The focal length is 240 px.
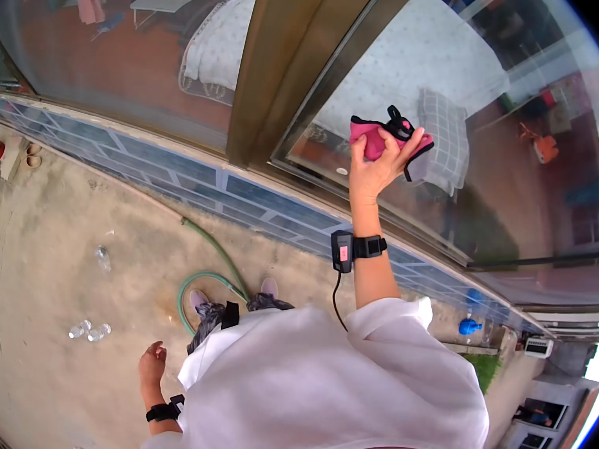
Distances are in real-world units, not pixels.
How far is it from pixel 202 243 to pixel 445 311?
204.2cm

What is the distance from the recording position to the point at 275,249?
1.398 metres

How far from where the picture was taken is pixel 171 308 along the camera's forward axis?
1134mm

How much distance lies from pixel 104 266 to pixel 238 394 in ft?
4.190

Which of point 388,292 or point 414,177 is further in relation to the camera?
point 388,292

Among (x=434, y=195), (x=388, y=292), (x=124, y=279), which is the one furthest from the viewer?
(x=434, y=195)

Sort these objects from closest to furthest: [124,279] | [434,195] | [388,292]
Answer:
[388,292] < [124,279] < [434,195]

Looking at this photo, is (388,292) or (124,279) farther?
(124,279)

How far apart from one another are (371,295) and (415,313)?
0.085 metres

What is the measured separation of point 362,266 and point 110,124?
2.452ft

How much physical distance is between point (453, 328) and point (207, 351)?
2.341 meters

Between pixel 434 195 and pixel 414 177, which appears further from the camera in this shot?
pixel 434 195

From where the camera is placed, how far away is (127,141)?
564 millimetres

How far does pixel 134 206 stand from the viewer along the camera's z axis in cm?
113.5

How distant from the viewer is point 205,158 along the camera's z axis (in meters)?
0.597

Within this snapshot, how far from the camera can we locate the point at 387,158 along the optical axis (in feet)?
1.093

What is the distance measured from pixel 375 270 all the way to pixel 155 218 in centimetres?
122.1

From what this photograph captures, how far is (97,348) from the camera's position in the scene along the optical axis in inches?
35.32

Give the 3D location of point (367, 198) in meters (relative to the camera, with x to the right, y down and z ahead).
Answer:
(0.109, -0.041, 0.377)

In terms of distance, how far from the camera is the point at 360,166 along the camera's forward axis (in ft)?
1.196

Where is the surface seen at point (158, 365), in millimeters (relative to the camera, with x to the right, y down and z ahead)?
(-308, 317, 400)

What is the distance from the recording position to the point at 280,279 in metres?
1.352

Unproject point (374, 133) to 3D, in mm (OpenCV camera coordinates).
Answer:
(121, -144, 353)
